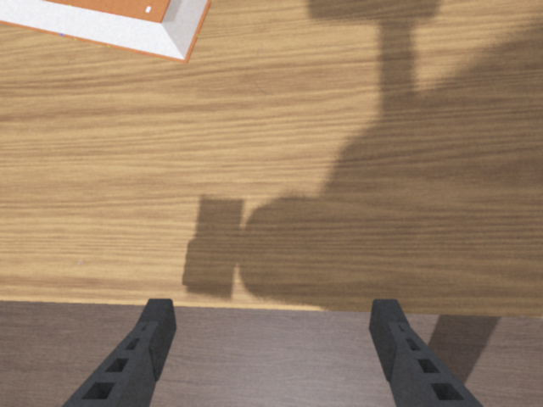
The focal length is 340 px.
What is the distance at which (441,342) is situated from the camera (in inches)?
30.66

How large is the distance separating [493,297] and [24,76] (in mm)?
256

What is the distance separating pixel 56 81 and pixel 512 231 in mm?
234

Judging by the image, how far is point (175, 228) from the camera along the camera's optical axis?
0.527 ft

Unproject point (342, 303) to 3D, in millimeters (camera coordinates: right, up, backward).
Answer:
(30, -42, -143)

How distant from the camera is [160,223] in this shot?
0.16m

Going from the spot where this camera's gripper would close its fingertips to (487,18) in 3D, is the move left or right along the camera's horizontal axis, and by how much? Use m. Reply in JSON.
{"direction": "right", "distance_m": 0.099}

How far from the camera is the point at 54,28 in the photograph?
0.19 m

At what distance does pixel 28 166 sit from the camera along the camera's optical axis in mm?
180

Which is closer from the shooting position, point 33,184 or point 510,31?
point 510,31

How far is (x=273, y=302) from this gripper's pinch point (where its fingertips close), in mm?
18

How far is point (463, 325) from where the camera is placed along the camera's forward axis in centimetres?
77.9

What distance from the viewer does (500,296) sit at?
0.442ft

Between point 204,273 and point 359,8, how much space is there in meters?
0.15

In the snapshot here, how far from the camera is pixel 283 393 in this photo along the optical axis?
80.7cm

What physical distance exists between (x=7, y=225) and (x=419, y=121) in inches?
8.16

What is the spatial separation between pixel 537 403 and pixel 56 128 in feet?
3.24

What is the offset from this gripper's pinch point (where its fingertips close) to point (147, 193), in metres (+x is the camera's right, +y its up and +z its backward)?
(-0.061, 0.047, -0.037)

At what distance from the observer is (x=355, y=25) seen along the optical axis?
0.17 metres

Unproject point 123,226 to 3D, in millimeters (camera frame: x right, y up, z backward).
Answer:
(-71, -11, -165)

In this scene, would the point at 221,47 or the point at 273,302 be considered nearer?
the point at 273,302

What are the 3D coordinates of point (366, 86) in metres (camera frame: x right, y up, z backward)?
(0.044, 0.055, -0.160)

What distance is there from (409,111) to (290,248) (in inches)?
3.22

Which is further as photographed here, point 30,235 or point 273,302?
point 30,235
